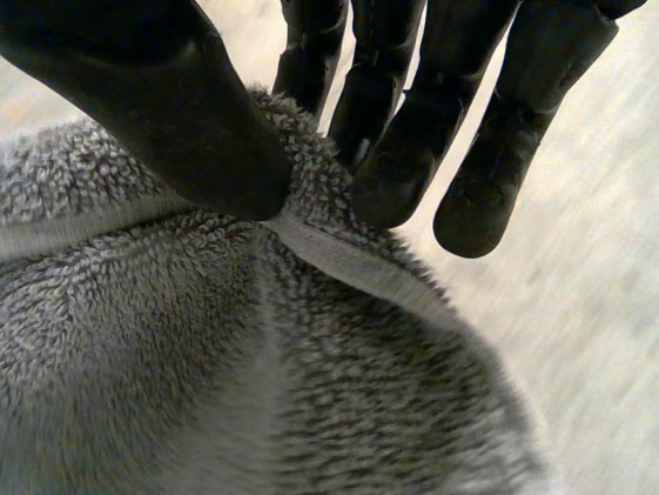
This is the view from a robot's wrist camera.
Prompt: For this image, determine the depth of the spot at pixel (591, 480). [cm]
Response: About 47.3 centimetres

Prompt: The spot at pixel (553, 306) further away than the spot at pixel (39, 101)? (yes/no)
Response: No

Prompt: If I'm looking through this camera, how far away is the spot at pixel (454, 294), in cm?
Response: About 55.3 centimetres

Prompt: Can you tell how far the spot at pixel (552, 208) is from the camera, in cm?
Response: About 57.7 centimetres

